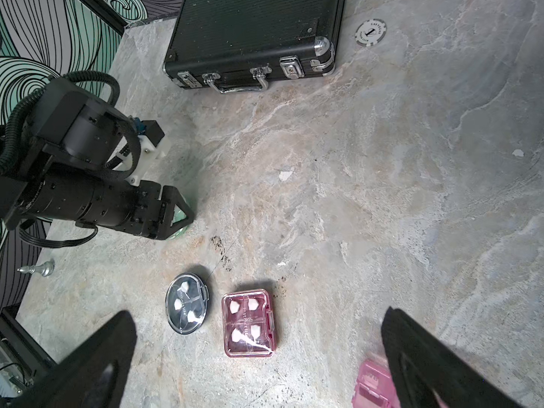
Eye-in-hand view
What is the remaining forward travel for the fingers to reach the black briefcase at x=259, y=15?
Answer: Roughly 381 millimeters ahead of the tips.
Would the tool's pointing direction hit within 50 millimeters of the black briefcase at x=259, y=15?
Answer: No.
